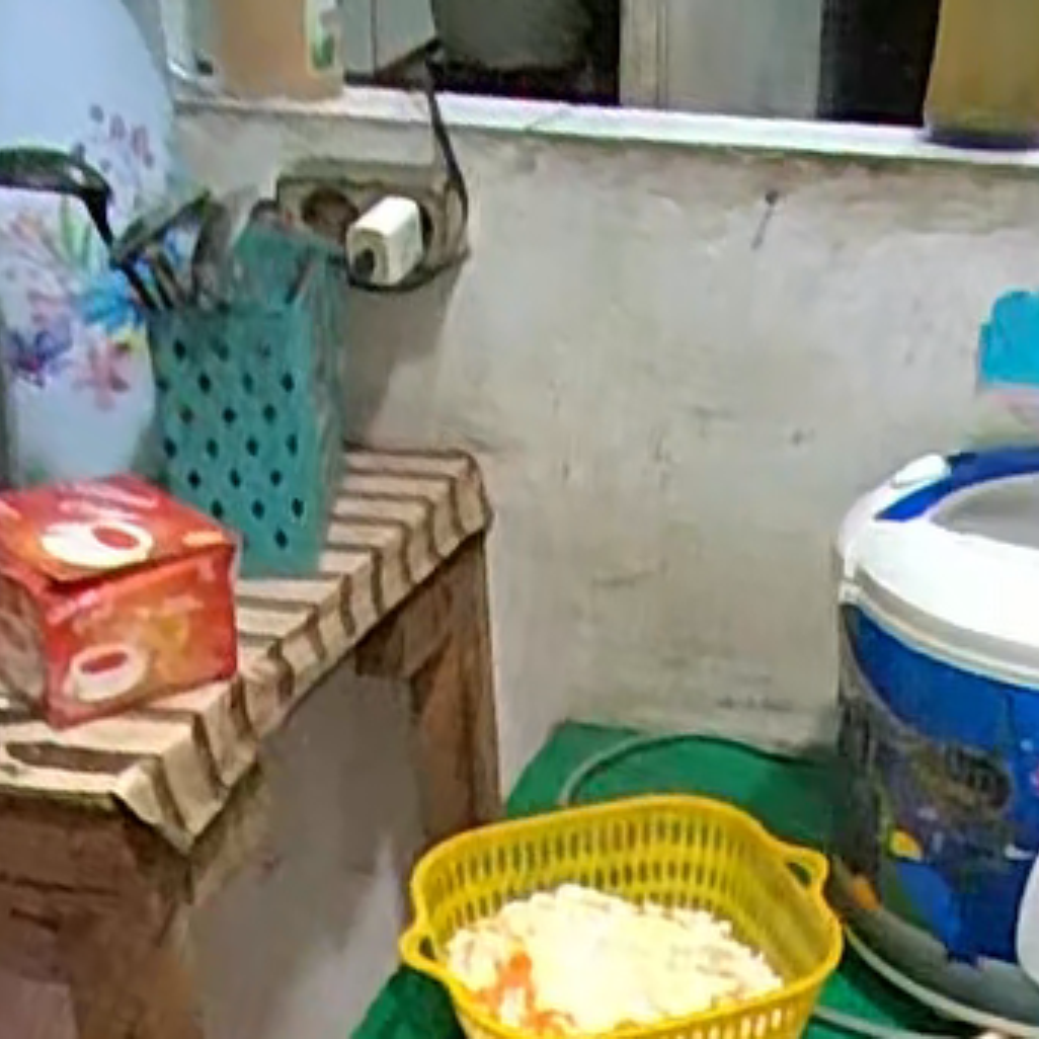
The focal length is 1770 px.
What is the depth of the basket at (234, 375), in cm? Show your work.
Edge pixels: (259, 217), (259, 578)
Physical size ≈ 20.2 cm
Apparent size = 578 - 217 = 361 px
Distance = focal length · physical size / apparent size = 1770 · 20.2 / 361 = 99.0 cm
